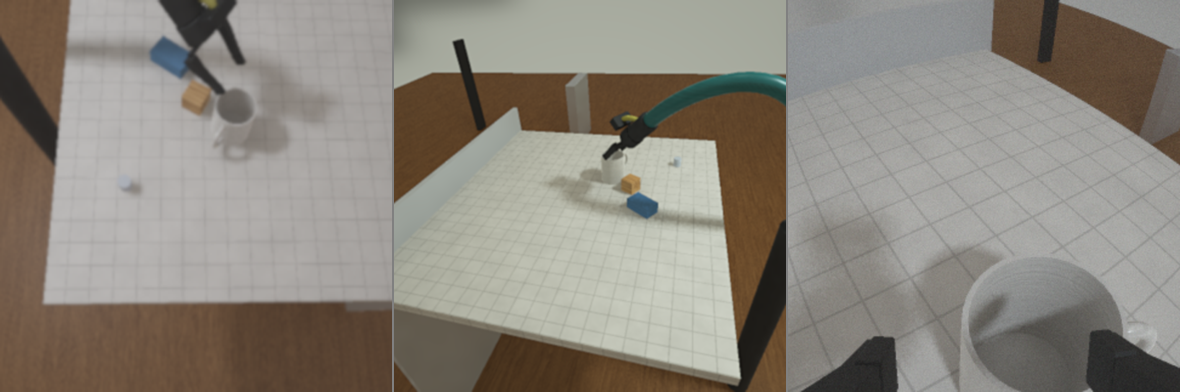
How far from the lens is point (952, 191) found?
1.199 feet

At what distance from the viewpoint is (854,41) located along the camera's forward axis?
524mm

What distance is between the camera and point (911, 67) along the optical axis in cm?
60.9

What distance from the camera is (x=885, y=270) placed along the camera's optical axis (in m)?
0.287

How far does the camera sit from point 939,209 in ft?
1.131

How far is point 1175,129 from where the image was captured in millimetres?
2162

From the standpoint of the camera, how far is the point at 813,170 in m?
0.380

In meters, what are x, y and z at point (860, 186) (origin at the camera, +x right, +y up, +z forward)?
(-0.132, 0.011, 0.363)

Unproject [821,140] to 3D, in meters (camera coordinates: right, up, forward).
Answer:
(-0.212, 0.076, 0.427)

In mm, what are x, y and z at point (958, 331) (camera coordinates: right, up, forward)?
(-18, -101, 250)

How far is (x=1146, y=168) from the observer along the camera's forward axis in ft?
1.389

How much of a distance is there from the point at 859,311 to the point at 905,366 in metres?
0.061

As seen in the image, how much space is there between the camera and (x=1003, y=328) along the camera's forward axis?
239mm
